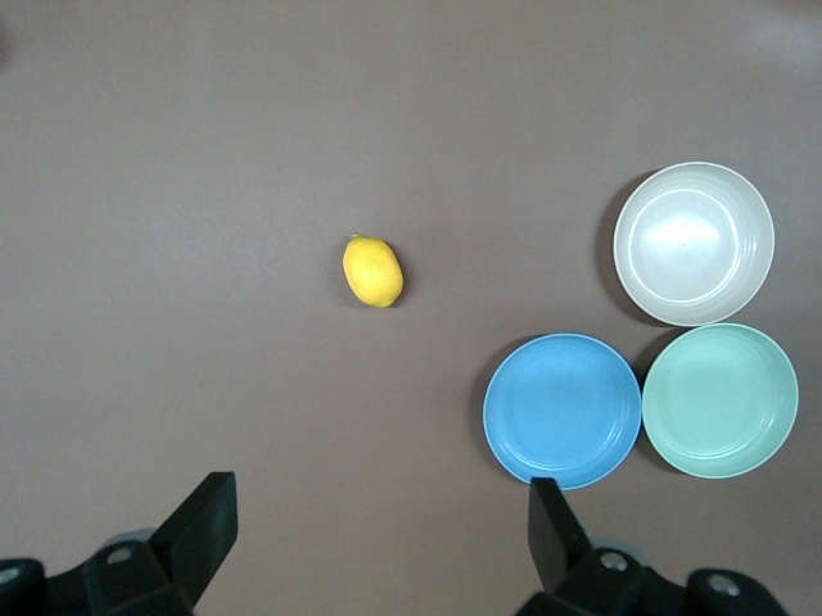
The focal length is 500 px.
Q1. Is the lemon near 369,259 positioned to the left or right of the gripper in this frame?
A1. Left

Q2. How far in the gripper's pointing direction does the lemon near 369,259 lie beyond the fingertips?
A2. 0.406 m

